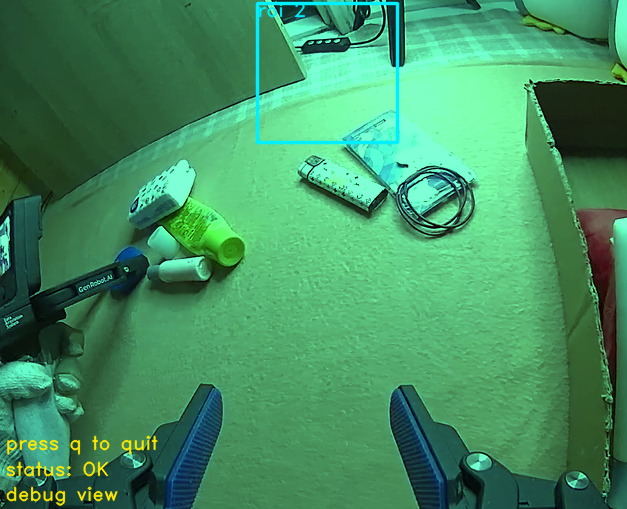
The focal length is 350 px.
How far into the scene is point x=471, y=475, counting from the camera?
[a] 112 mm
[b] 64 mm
[b]
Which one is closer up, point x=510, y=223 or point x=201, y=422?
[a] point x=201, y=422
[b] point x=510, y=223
[a]
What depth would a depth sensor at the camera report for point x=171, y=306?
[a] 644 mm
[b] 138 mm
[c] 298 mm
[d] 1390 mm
[c]
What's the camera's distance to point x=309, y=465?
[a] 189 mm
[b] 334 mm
[a]
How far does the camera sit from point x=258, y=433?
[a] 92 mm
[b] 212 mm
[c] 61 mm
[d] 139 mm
[b]
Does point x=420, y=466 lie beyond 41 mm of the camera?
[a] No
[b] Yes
[b]
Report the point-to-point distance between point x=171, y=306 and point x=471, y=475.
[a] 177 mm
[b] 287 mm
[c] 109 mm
[b]
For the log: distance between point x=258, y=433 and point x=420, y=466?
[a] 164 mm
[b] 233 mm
[a]
